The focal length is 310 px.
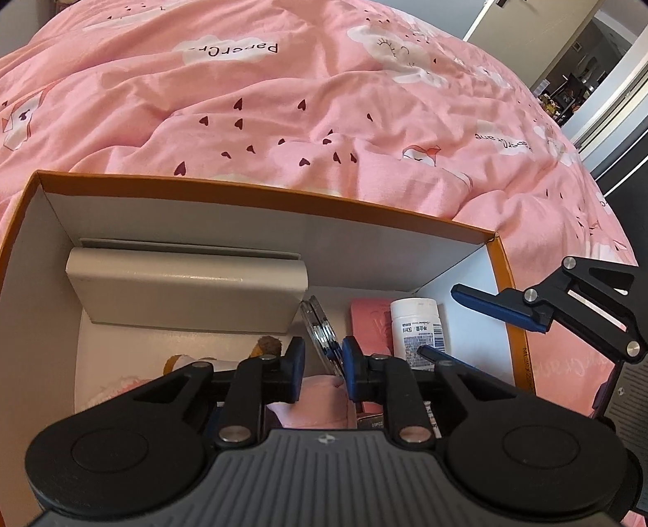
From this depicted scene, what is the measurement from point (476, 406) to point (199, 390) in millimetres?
75

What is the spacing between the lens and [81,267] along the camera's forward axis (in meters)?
0.146

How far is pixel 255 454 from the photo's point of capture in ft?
0.173

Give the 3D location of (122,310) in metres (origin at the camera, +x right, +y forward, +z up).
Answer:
(-0.142, 0.182, -0.032)

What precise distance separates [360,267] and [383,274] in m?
0.026

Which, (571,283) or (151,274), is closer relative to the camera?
(571,283)

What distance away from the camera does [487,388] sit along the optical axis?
75mm

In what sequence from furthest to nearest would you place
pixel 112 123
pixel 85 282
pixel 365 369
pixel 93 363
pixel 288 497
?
pixel 112 123 > pixel 93 363 > pixel 85 282 > pixel 365 369 > pixel 288 497

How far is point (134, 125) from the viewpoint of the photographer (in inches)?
10.02

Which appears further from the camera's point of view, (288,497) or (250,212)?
(250,212)

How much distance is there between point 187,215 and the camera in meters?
0.157

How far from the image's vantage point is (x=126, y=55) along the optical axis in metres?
0.327

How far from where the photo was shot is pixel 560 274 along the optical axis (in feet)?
0.404

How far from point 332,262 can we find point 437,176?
0.152m

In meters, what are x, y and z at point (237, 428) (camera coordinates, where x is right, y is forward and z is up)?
(-0.020, 0.062, -0.038)

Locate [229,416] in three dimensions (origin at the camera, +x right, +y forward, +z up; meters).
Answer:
(-0.024, 0.067, -0.038)

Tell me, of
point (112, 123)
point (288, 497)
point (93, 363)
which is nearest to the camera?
point (288, 497)

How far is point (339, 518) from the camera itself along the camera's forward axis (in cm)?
3.7

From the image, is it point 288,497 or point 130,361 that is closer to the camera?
point 288,497

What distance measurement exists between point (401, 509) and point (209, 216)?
161 millimetres

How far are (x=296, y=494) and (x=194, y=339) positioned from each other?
0.669 ft

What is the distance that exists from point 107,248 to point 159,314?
6.0 cm

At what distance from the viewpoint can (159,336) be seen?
0.213m
